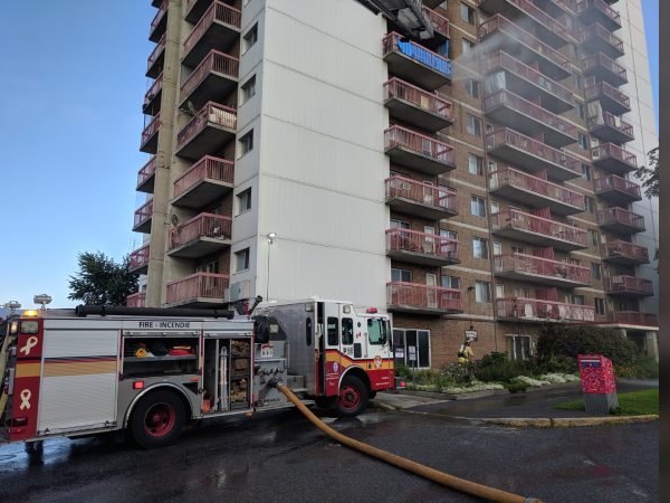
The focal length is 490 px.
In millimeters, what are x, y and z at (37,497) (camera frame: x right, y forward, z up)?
(-4029, 6568, -3331)

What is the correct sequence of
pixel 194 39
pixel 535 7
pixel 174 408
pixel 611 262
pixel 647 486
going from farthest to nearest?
1. pixel 611 262
2. pixel 535 7
3. pixel 194 39
4. pixel 174 408
5. pixel 647 486

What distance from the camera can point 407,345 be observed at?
23.8 meters

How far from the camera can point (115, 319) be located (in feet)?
30.5

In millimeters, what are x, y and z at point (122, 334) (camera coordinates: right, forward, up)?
(-4063, 9298, -1587)

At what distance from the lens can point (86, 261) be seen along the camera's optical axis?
37469 millimetres

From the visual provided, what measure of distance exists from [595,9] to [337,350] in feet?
74.8

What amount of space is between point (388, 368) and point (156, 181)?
18.7 meters

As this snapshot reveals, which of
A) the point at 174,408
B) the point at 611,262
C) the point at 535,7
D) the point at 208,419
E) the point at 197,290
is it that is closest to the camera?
the point at 174,408

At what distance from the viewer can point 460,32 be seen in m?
30.8

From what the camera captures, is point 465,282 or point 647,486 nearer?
point 647,486

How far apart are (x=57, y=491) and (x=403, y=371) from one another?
50.8 feet

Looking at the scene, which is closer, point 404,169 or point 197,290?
point 197,290

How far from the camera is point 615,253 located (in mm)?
36996

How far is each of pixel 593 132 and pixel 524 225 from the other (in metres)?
14.3

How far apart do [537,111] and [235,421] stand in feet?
92.8

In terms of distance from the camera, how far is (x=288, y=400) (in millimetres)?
11797

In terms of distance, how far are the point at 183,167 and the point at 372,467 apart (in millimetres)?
21783

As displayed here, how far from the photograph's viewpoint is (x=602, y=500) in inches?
237

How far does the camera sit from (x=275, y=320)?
12616 mm

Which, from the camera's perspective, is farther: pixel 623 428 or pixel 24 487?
pixel 623 428

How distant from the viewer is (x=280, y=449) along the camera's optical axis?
912cm

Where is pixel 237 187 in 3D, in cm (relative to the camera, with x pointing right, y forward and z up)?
(-438, 2190, 287)
